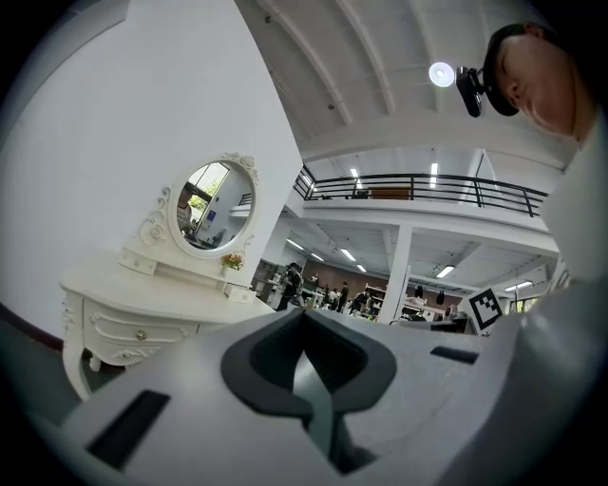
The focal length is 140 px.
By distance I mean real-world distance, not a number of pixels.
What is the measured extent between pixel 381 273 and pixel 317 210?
4.03m

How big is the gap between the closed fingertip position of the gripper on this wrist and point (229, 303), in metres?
0.72

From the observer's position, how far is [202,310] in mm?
457

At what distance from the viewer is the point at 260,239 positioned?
1.06 metres

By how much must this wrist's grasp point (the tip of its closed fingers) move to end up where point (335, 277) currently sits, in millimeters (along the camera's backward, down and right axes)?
(-5854, 1619, 1377)

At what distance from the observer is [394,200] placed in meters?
2.43

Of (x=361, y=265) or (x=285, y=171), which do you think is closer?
(x=285, y=171)

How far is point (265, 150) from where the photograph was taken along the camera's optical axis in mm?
937

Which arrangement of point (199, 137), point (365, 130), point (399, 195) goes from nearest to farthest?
1. point (199, 137)
2. point (399, 195)
3. point (365, 130)

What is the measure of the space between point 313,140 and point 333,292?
19.547ft

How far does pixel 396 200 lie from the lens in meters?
2.41

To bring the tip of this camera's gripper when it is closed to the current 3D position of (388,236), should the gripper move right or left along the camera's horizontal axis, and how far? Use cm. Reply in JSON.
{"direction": "right", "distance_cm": 195.0}

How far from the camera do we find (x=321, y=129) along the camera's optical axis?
433.2 centimetres

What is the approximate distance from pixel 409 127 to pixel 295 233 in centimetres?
496.9

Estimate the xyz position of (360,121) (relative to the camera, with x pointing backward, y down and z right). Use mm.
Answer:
(-3703, -3909, 1867)

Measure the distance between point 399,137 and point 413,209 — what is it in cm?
253.1

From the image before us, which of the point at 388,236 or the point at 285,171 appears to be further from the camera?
the point at 388,236

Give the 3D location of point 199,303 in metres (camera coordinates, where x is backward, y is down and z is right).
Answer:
(-0.497, 0.274, -0.443)

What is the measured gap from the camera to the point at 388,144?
10.386ft

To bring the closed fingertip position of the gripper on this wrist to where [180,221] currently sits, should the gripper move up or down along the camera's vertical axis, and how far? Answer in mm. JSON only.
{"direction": "up", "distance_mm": 149}

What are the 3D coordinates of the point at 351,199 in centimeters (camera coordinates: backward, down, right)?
(-300.7, -87.8, 104.6)

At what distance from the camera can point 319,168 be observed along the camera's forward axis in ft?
16.65

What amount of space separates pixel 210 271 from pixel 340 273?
18.998 ft

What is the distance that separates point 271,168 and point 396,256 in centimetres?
220.9

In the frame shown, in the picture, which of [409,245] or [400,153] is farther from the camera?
[400,153]

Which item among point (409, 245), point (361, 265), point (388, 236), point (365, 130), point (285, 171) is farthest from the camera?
point (361, 265)

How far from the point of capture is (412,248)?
3052 millimetres
